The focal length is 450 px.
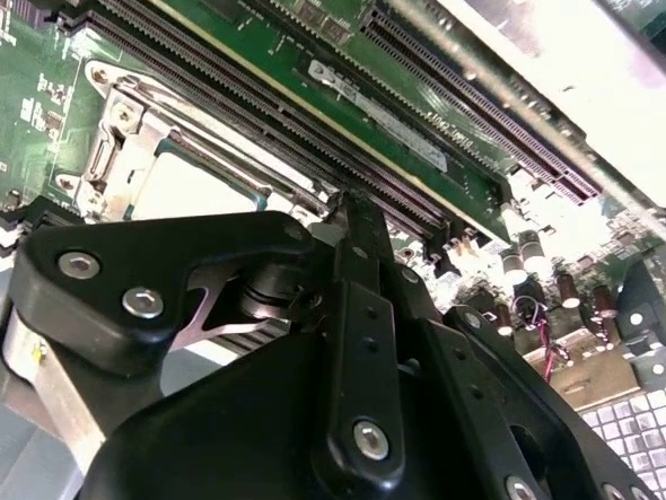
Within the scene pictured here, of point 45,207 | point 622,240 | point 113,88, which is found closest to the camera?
point 113,88

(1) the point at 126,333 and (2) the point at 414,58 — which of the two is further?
(2) the point at 414,58

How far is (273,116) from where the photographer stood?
14.5 cm

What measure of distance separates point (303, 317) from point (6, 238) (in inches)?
5.89

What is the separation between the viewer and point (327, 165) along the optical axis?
0.151m

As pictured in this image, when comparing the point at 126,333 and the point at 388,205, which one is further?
the point at 388,205

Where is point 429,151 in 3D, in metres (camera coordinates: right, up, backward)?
(0.028, 0.028, -0.129)

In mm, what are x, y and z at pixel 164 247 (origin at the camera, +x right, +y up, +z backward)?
(-33, 0, -87)

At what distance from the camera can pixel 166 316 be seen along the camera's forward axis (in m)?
0.074

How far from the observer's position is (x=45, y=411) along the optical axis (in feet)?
0.264

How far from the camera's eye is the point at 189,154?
0.156m

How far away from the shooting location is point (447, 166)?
0.131 metres

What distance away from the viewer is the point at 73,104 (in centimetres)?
15.2

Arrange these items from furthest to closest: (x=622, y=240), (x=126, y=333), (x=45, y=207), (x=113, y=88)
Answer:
1. (x=45, y=207)
2. (x=622, y=240)
3. (x=113, y=88)
4. (x=126, y=333)

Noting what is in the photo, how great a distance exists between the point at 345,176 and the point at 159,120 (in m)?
0.065

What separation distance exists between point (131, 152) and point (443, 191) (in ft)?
0.352

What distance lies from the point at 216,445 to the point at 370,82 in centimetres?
10.6

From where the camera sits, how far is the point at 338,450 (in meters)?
0.061

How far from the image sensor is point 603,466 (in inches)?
3.31

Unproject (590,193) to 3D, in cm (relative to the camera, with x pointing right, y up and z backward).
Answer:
(8.0, 1.7, -13.9)

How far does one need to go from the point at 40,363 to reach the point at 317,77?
0.088 m

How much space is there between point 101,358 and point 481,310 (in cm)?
15.1

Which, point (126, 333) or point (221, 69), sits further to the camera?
point (221, 69)
